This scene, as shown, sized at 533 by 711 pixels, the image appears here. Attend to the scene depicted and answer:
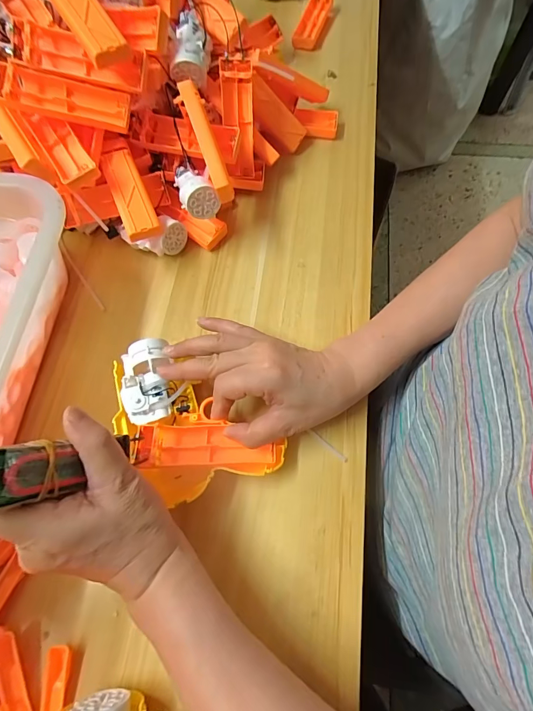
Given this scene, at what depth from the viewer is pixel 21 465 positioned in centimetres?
21.3

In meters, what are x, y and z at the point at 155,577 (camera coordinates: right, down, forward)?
(-0.066, 0.133, 0.236)

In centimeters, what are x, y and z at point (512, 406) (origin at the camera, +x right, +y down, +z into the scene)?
(13.0, 2.7, 19.6)

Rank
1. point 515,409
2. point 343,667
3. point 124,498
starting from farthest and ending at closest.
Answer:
1. point 343,667
2. point 124,498
3. point 515,409

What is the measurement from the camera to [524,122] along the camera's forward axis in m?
1.393

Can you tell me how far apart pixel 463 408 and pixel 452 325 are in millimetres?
110

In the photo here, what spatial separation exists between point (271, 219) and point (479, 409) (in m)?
0.304

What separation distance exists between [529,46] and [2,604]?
189.8 centimetres

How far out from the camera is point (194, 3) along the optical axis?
356 millimetres

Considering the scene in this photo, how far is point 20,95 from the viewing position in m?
0.338

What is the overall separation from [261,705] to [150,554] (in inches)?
3.87

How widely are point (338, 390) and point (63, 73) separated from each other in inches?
14.42

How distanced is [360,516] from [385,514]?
31mm

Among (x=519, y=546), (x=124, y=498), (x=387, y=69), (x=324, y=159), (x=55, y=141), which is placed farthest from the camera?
(x=387, y=69)

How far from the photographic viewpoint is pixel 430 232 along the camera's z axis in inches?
48.66

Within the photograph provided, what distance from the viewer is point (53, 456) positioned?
22.7 cm

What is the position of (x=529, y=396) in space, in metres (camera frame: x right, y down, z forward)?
(0.135, 0.021, 0.189)

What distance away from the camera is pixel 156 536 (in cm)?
24.3

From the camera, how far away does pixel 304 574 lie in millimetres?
294

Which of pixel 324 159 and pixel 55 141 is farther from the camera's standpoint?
pixel 324 159

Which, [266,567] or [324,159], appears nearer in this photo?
[266,567]

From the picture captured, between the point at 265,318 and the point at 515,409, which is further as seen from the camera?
the point at 265,318

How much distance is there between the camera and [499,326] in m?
0.211
